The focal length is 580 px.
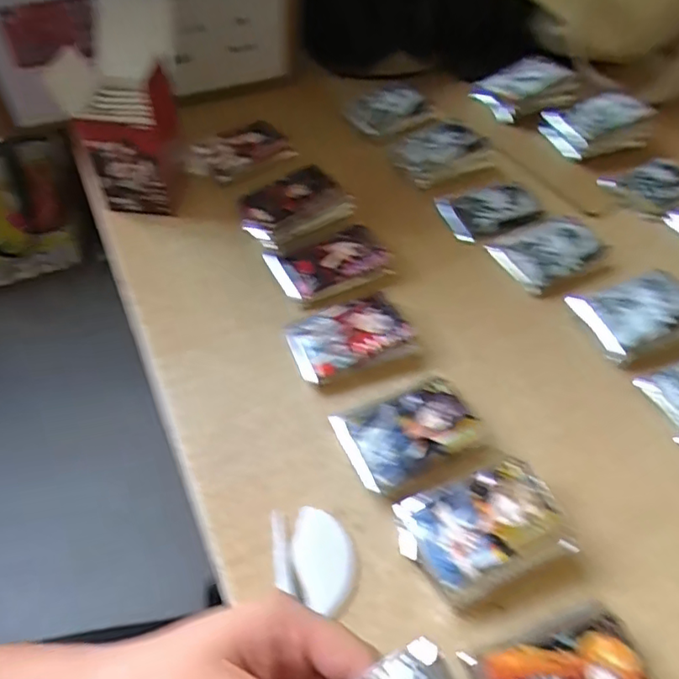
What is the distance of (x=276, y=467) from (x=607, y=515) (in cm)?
22.8

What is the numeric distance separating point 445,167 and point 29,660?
511 millimetres

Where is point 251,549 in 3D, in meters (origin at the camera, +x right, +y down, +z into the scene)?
(-0.056, 0.133, 0.367)

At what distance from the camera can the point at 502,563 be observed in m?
0.344

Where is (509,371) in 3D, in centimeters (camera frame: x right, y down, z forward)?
(13.5, 2.5, 45.7)

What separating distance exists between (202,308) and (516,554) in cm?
28.8

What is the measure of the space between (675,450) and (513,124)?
40.9cm

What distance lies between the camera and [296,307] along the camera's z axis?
0.467 m

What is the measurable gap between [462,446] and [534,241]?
0.229 metres

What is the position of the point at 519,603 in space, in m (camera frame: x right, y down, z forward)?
(0.110, 0.161, 0.352)

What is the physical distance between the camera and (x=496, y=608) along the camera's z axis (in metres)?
0.351

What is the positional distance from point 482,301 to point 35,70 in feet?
1.373

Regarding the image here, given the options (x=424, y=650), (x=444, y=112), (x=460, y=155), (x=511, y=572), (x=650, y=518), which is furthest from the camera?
(x=444, y=112)

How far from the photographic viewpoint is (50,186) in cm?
95.9

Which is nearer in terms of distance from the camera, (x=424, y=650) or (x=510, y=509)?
(x=424, y=650)

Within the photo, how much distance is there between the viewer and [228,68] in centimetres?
58.4

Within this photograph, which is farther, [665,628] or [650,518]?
[650,518]

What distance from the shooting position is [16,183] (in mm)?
943

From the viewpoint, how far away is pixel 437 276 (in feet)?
1.674

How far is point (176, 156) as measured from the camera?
495 millimetres

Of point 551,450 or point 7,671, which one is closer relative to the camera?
point 7,671

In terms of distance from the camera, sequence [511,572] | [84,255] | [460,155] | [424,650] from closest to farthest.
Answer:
[424,650] < [511,572] < [460,155] < [84,255]

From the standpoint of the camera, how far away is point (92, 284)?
1117 mm
